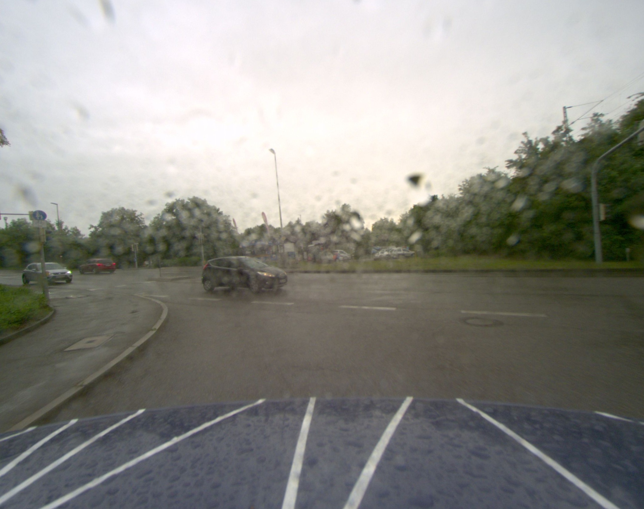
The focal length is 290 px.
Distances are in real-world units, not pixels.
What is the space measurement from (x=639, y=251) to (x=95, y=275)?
137ft

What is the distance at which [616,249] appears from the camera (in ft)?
54.6

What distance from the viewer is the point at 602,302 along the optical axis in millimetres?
7924

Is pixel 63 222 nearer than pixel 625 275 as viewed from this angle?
Yes

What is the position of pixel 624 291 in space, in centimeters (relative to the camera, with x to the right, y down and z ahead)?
(973, 120, 955)

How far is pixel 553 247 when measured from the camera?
18.2 metres

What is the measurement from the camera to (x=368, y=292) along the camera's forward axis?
36.7 feet

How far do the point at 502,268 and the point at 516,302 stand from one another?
10.4 meters

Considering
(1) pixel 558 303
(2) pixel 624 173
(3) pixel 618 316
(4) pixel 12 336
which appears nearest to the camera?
(4) pixel 12 336

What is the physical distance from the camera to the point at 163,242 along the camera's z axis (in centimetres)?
5068

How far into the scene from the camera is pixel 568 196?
19.2m

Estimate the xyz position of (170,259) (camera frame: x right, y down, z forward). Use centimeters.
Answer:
(-2646, 93, 4891)

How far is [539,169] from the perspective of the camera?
21287 millimetres

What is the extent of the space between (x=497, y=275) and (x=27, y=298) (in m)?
20.3

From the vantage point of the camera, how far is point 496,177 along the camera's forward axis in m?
42.3

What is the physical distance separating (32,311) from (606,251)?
2525 centimetres

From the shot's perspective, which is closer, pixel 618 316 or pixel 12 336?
pixel 12 336

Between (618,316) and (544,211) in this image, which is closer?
(618,316)

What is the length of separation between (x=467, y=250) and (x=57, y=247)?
5625 cm

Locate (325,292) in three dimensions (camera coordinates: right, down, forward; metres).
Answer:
(0.09, 1.55, 11.54)

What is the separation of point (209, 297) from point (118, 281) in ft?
43.1

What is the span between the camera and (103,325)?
668cm

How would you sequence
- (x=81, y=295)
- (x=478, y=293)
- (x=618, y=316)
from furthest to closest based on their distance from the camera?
(x=81, y=295) > (x=478, y=293) > (x=618, y=316)
